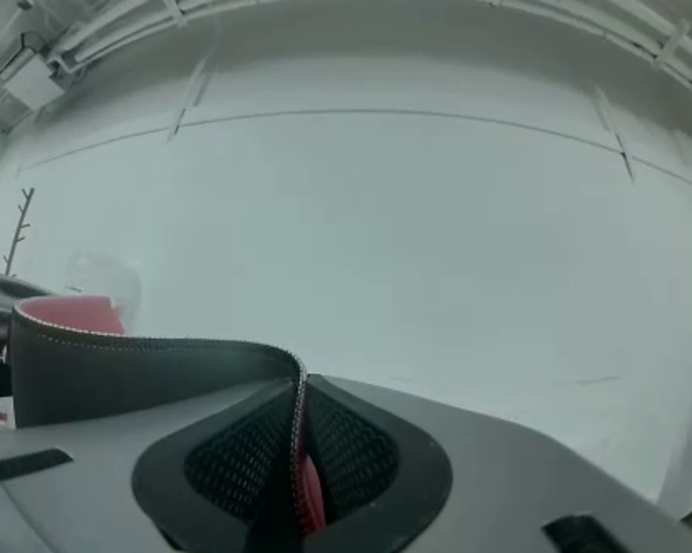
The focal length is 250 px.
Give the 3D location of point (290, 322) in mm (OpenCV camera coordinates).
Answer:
(-190, 163, 867)

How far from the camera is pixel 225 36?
4.141 feet

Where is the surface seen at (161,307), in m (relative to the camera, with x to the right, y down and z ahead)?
(-0.764, 0.148, 0.900)

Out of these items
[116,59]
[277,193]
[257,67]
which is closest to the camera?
[277,193]

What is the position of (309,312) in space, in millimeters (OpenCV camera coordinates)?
(-126, 126, 870)

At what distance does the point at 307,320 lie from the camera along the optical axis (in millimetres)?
864

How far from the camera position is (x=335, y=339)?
0.850 meters

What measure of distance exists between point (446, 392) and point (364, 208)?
27.58 inches

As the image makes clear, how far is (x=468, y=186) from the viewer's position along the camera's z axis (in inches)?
36.54

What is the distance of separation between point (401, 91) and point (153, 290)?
148.1 centimetres

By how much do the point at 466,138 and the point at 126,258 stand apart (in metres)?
1.671

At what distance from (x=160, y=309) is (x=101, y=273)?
11.77 inches

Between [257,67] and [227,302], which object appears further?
[257,67]

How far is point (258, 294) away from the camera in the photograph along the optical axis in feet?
2.922

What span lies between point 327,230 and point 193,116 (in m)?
1.074

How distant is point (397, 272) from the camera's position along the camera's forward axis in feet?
2.891

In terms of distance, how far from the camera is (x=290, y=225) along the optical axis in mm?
935

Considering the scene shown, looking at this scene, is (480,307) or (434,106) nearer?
(480,307)

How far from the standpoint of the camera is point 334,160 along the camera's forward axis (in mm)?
979

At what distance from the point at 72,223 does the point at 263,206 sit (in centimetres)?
135.9

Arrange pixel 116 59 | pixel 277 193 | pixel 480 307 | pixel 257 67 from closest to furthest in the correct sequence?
pixel 480 307 < pixel 277 193 < pixel 257 67 < pixel 116 59

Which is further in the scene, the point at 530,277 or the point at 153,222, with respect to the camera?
the point at 153,222

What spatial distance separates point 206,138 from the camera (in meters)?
1.052
